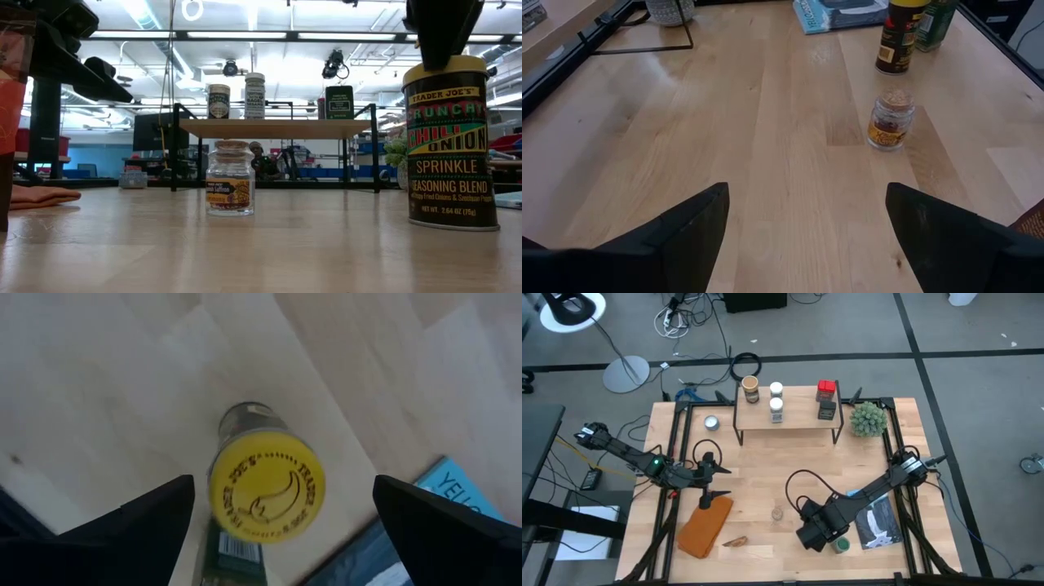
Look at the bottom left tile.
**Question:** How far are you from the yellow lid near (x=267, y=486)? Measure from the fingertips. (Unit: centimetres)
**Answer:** approximately 1.1 cm

